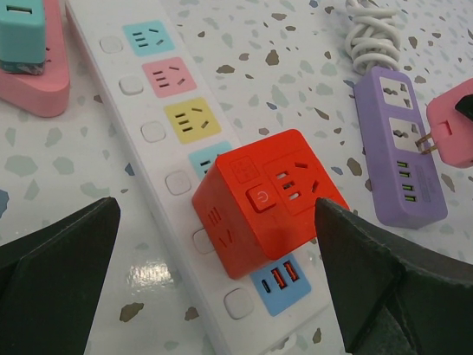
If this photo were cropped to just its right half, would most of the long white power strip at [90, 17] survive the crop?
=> no
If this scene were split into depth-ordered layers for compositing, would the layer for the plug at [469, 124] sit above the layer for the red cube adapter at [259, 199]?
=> no
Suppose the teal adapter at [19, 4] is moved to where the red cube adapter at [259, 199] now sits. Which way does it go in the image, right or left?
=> right
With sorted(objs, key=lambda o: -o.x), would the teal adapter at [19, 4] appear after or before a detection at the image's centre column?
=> after
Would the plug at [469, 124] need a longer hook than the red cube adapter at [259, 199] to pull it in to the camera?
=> yes
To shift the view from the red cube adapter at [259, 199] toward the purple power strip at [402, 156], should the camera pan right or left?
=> right
